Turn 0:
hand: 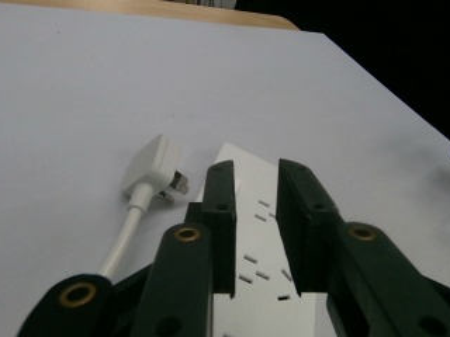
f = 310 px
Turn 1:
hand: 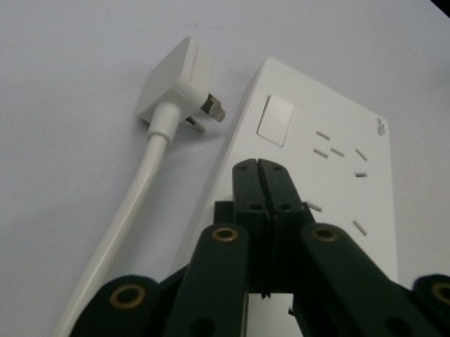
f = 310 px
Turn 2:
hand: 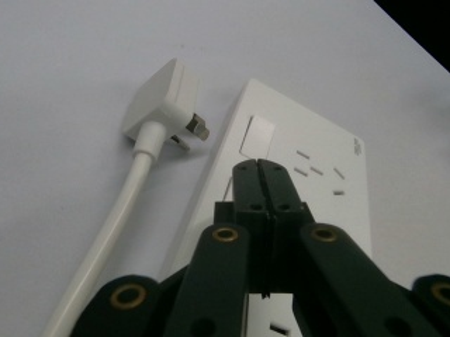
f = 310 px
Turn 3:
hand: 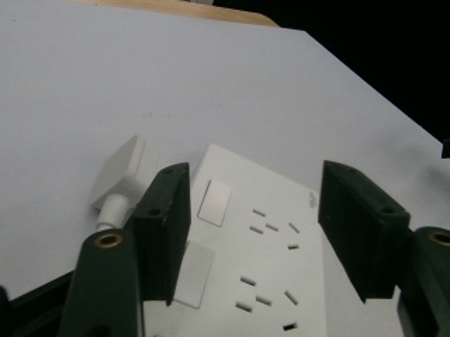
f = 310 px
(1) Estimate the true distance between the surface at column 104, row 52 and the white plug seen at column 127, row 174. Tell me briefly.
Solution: I'd say 17.2 centimetres.
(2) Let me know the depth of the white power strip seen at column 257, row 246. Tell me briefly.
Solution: Maybe 15.9 centimetres.
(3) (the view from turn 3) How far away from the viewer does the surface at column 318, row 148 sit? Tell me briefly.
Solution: Maybe 30.1 centimetres.
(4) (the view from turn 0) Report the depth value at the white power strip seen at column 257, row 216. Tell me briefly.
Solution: Estimated at 19.3 centimetres.
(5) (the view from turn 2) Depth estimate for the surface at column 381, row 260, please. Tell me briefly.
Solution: Its depth is about 17.6 centimetres.
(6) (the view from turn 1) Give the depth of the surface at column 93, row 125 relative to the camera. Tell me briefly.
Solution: I'd say 13.9 centimetres.
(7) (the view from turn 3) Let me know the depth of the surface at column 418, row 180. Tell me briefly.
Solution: About 33.9 centimetres.
